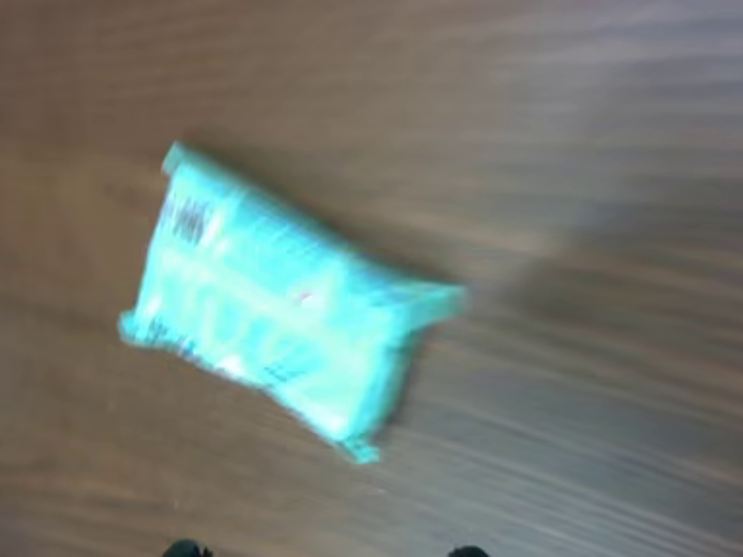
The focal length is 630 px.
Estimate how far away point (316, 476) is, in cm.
25.4
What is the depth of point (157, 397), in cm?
27.7
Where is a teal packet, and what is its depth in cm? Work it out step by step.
Location: (267, 300)
Edge pixels: (236, 379), (317, 223)
Span in the image = √((317 - 236)² + (379 - 223)²) = 176 px
Physical span ≈ 6.3 cm
Distance from the camera = focal length × physical span / span in the image = 630 × 6.3 / 176 = 22.6 cm
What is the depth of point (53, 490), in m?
0.328
